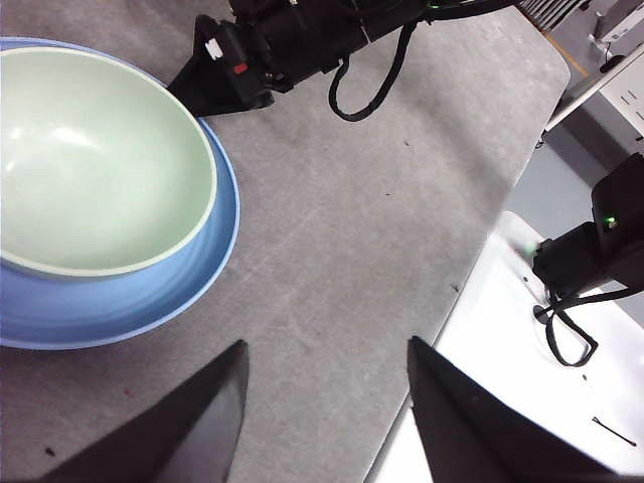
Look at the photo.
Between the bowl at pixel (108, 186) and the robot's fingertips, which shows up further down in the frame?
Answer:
The robot's fingertips
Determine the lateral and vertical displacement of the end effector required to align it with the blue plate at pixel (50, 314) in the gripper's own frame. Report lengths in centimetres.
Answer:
Left by 14.4 cm, down by 4.6 cm
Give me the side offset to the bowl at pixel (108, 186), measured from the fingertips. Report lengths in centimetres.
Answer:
Left by 14.1 cm
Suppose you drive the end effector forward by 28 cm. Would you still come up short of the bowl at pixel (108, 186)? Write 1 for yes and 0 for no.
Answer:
0
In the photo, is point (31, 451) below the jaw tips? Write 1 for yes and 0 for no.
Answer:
1
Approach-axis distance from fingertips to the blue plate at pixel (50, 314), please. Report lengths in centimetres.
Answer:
10.2 cm
